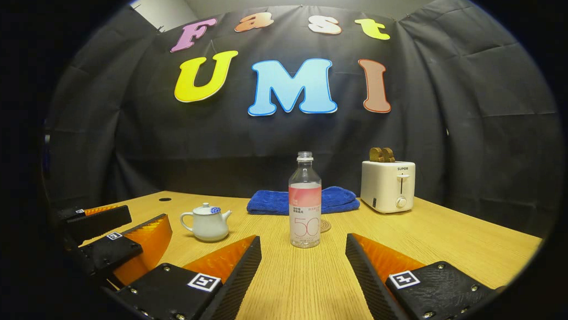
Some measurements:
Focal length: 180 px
Which of the teapot at <207, 222> and the point at <437, 81> is at the greater distance from the camera?
Answer: the point at <437, 81>
dist the teapot at <207, 222> to the point at <424, 90>?
Answer: 1069 mm
Give me the depth of the point at <411, 153>.
Answer: It's 633 mm away.
distance from camera to the point at <303, 285>?
Answer: Looks like 178 mm.
